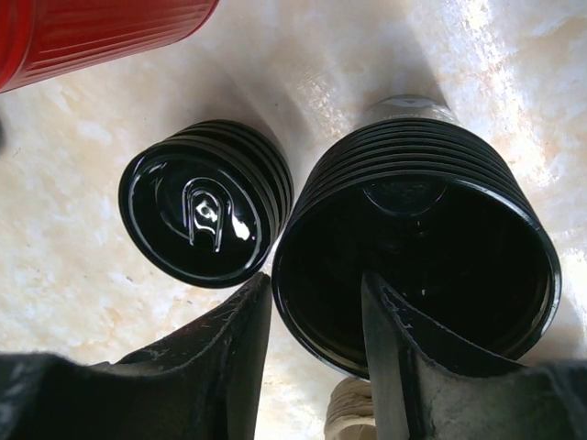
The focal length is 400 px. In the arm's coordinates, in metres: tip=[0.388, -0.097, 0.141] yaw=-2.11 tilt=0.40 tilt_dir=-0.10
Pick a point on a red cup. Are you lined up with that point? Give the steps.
Red cup: pixel (16, 41)
Where the gripper would land: (325, 250)
Offset right in the image ≈ -0.079 m
Offset up in the image ≈ 0.081 m
Image right, in the arm's axes = (cos(yaw), sin(yaw)) = (cos(-2.11), sin(-2.11)) = (-0.513, -0.858)
Image up, in the arm's axes = (-sin(yaw), cos(yaw)) = (0.858, -0.513)
Move = offset right × image right + offset up × image up = -0.079 × (-0.513, -0.858) + 0.081 × (0.858, -0.513) = (0.110, 0.026) m
New position = tip + move = (0.388, -0.097) + (0.110, 0.026) = (0.498, -0.071) m
Length of the move = √(0.110² + 0.026²) = 0.113 m
Lined up (within 0.02 m)? 0.113 ≥ 0.02, so no
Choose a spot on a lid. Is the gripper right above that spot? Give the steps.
Lid: pixel (195, 213)
Where the gripper would land: (325, 250)
Offset right in the image ≈ -0.086 m
Offset up in the image ≈ -0.019 m (measured parallel to the ground, though from here the point appears above the landing spot)
Image right, in the arm's axes = (cos(yaw), sin(yaw)) = (cos(-2.11), sin(-2.11)) = (-0.513, -0.858)
Image up, in the arm's axes = (-sin(yaw), cos(yaw)) = (0.858, -0.513)
Move = offset right × image right + offset up × image up = -0.086 × (-0.513, -0.858) + (-0.019) × (0.858, -0.513) = (0.028, 0.084) m
New position = tip + move = (0.388, -0.097) + (0.028, 0.084) = (0.416, -0.013) m
Length of the move = √(0.028² + 0.084²) = 0.089 m
Lined up (within 0.02 m)? 0.089 ≥ 0.02, so no
